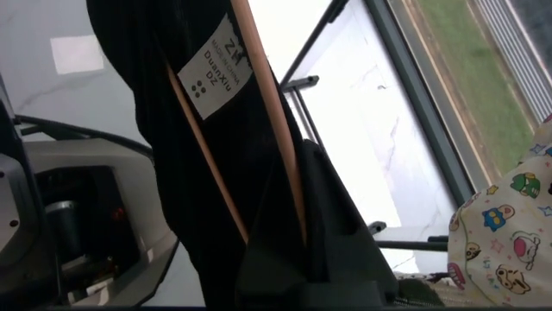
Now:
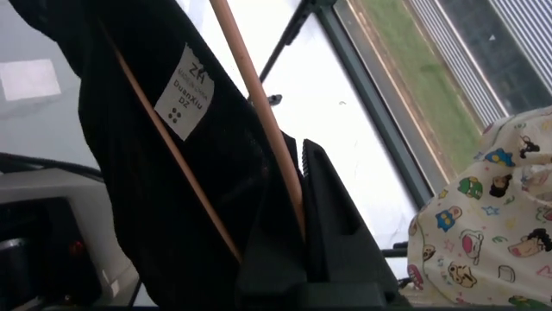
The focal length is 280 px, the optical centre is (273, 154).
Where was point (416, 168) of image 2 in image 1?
[455, 161]
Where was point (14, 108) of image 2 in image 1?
[63, 82]
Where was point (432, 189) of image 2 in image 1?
[472, 183]
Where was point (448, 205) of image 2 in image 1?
[499, 202]
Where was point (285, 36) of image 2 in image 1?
[328, 14]
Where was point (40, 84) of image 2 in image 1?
[86, 59]
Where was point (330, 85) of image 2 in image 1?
[369, 69]
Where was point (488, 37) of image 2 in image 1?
out of view
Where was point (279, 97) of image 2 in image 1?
[316, 78]
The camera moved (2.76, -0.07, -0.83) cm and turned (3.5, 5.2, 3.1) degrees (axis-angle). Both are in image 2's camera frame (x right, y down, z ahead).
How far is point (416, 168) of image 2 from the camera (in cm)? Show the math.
Same point in image 1: (455, 161)
Lens distortion: small
With the camera's turn undone = (455, 161) rotated by (-3.5, -5.2, -3.1) degrees = (422, 169)
Disparity in x = 422 − 416 = 6 px, too small to triangulate
Depth by eye ≈ 139.7 cm
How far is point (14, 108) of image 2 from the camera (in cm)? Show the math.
Same point in image 1: (63, 82)
Lens distortion: small
With the camera's turn undone = (63, 82) rotated by (-3.5, -5.2, -3.1) degrees = (20, 108)
Disparity in x = 20 − 14 = 6 px, too small to triangulate
Depth by eye ≈ 88.8 cm
